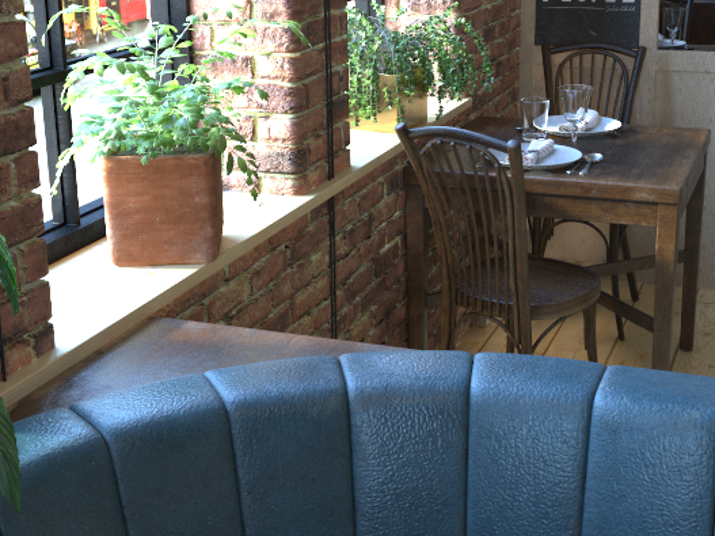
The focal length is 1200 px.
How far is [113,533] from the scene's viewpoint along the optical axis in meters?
1.54

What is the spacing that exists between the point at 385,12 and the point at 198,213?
173cm

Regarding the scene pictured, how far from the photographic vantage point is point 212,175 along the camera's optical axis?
214 cm

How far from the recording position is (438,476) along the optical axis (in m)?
1.67

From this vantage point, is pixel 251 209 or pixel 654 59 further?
pixel 654 59

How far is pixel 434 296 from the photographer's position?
341 cm

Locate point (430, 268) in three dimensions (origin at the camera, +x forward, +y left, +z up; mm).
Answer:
(3597, -221, 1)

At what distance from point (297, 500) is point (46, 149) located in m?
0.94

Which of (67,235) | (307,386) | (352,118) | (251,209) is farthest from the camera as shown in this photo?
(352,118)

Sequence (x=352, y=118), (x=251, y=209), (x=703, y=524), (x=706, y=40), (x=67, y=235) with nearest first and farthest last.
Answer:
(x=703, y=524) → (x=67, y=235) → (x=251, y=209) → (x=352, y=118) → (x=706, y=40)

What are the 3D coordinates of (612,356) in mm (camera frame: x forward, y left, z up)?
(3836, -817, -281)

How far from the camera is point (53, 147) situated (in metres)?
2.26

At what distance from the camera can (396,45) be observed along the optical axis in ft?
10.3

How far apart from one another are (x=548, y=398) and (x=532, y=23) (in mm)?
2925

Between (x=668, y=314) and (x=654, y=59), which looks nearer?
(x=668, y=314)

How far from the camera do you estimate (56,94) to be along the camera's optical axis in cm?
224

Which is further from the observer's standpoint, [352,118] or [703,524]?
[352,118]

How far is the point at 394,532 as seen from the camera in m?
1.68

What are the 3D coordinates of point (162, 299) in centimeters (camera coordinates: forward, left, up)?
(206, 33, -5)

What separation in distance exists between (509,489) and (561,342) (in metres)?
2.34

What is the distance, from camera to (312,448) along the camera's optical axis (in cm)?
166

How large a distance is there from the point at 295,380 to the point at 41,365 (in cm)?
38

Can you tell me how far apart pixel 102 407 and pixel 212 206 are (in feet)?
2.05
